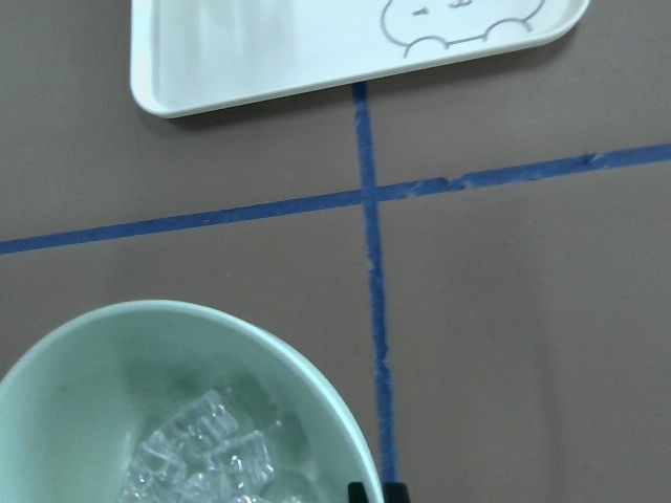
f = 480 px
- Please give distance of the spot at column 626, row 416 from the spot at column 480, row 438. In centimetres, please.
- 7.8cm.
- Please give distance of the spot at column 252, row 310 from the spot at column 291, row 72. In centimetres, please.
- 16.6cm.
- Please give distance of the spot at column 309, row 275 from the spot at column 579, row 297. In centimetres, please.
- 16.1cm.
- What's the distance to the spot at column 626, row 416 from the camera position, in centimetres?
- 26.2cm.
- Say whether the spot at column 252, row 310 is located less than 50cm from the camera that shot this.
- Yes.
